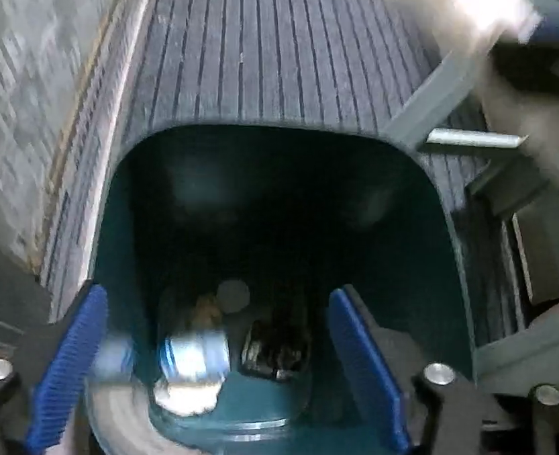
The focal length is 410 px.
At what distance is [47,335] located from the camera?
8.1cm

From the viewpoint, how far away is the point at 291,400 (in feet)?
1.515

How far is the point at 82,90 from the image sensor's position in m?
0.408

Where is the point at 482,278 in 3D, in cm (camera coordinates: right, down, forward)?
(32.7, 8.7, 60.0)

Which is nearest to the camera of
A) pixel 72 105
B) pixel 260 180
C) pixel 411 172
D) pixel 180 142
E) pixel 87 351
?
pixel 87 351

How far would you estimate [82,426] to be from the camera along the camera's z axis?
14.31 inches

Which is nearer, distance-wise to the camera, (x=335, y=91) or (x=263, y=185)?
(x=263, y=185)

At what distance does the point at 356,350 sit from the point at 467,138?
17.99 inches

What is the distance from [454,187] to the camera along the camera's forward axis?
2.138 ft

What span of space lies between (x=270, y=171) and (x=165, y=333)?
25.0cm

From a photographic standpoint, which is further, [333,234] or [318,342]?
[318,342]

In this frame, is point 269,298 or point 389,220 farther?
point 269,298

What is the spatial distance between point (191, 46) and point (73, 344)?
0.662 m

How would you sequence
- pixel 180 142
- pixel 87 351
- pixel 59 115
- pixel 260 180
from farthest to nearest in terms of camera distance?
pixel 59 115 > pixel 260 180 > pixel 180 142 > pixel 87 351

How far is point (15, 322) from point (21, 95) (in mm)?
177

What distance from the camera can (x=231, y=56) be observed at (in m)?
0.655

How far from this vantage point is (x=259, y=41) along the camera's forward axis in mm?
683

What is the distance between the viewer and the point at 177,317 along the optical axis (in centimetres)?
46.5

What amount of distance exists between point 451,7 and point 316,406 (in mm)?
448

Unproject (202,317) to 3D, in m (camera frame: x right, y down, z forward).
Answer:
(-0.088, 0.106, 0.469)

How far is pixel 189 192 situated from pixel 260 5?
57.9 cm

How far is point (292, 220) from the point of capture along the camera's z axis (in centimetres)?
37.9

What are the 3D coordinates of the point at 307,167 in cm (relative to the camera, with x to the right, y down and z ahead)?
(2.1, -4.5, 30.7)
